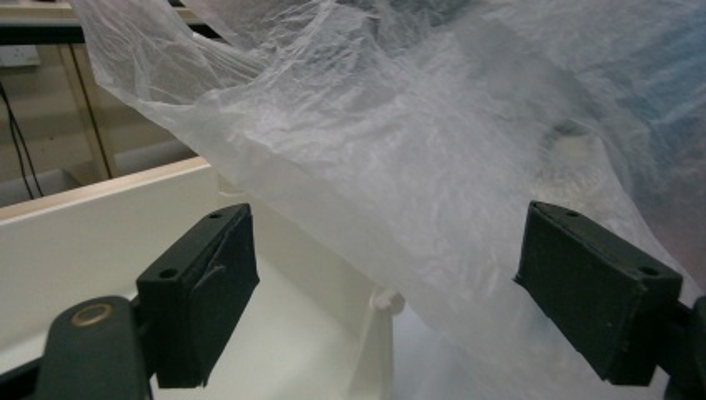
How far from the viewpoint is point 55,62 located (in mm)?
1123

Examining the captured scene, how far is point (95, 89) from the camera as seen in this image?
1.23 metres

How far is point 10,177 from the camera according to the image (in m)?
1.12

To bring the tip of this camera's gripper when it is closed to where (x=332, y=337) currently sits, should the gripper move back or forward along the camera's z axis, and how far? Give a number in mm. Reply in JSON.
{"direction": "forward", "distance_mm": 140}

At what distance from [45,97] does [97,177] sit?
33.7cm

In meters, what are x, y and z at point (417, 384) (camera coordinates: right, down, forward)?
(0.042, 0.120, 0.235)

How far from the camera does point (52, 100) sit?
1141 mm

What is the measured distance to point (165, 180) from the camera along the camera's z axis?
0.27 m

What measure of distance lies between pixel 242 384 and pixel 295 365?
34 mm

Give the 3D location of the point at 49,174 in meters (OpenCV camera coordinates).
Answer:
(-1.039, -0.089, 1.224)

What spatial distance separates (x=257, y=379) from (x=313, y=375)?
3.5 cm

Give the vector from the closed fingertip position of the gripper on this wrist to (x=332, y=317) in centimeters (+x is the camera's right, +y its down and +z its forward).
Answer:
(-2.5, 7.9, 15.3)

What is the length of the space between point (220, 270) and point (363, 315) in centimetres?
18.0

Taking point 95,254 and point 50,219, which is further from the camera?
point 95,254

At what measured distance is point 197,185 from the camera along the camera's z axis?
28.5 centimetres

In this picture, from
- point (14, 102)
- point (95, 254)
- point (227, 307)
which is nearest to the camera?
point (227, 307)

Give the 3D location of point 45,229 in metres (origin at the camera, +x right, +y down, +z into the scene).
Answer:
(-0.190, 0.018, 0.221)

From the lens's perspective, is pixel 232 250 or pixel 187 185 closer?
pixel 232 250

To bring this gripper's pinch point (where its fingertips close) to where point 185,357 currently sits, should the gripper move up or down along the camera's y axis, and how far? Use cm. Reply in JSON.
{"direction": "down", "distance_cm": 2.2}

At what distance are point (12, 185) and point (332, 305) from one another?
140.4cm

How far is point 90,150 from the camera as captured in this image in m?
1.28

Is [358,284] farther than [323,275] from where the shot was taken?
No

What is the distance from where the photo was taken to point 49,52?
1.10 m

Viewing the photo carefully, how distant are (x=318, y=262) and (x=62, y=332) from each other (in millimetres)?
207

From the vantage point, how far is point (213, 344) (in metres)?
0.07

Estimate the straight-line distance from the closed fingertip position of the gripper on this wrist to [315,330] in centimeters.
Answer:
17.1

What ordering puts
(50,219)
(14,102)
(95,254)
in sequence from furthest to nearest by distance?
1. (14,102)
2. (95,254)
3. (50,219)
